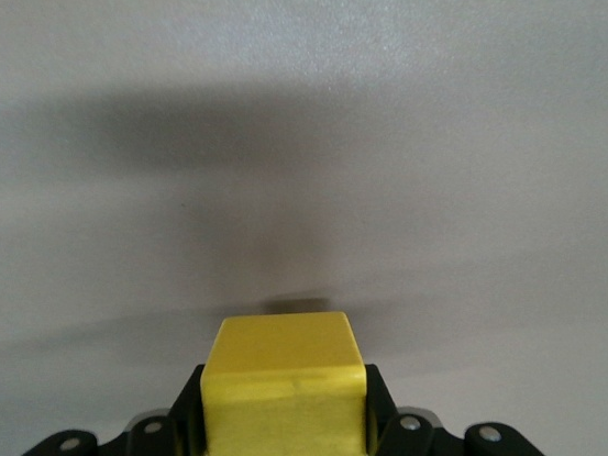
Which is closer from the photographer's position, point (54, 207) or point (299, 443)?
point (299, 443)

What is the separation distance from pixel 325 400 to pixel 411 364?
84mm

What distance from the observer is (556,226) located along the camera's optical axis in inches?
7.05

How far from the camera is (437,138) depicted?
16.4 centimetres

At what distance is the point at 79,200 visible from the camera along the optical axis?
166 mm

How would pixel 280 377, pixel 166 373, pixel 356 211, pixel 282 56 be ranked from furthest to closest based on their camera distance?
pixel 166 373
pixel 356 211
pixel 282 56
pixel 280 377

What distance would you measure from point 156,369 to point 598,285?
205 mm

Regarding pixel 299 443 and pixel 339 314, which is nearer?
pixel 299 443

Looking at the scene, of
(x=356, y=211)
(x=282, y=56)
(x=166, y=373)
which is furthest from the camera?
(x=166, y=373)

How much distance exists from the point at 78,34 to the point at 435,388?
0.210 meters

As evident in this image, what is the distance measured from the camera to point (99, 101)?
6.09 inches

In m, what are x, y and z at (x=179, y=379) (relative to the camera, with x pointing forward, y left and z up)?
(0.195, 0.057, -0.069)

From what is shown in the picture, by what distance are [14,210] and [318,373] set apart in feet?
0.433

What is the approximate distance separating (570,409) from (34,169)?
0.269 meters

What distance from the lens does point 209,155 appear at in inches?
6.41

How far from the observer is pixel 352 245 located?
6.98 inches

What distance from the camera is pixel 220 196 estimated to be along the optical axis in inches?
6.63

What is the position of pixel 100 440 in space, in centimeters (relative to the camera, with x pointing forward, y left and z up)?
(20.5, 9.8, -10.2)

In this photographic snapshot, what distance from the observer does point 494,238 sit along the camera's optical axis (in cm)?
17.9

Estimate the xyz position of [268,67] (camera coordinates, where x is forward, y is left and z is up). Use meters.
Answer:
(0.153, 0.013, 0.058)

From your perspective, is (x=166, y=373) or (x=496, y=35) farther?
(x=166, y=373)

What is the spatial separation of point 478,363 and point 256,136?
0.147 metres

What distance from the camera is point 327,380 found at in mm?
128
